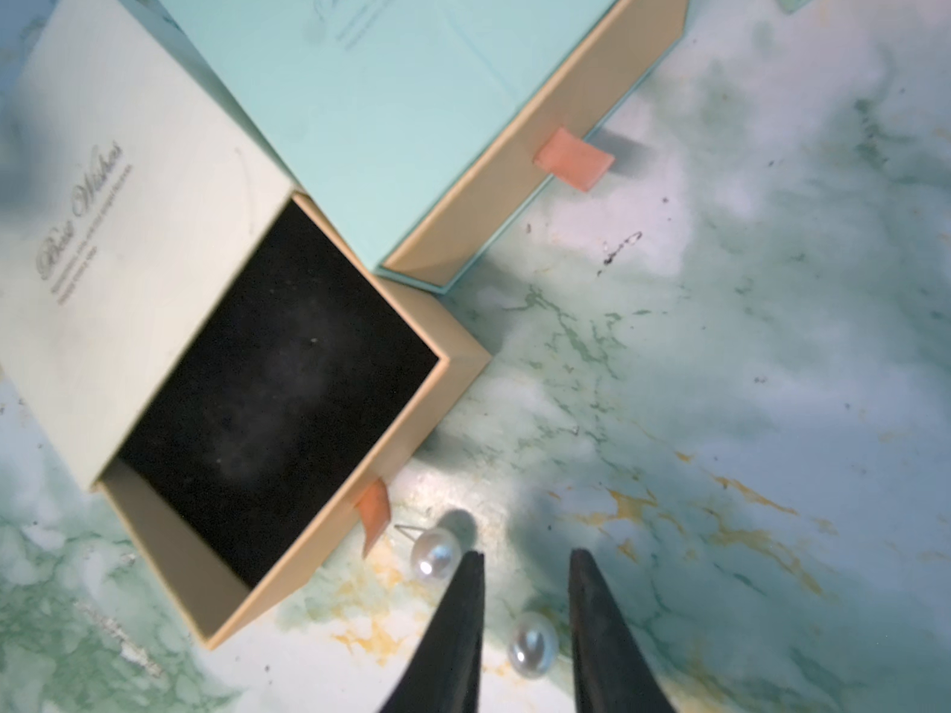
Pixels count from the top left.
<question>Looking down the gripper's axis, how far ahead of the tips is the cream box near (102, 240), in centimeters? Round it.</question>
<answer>4 cm.</answer>
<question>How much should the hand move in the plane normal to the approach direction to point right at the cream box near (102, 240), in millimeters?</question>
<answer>Left 107 mm / up 64 mm.</answer>
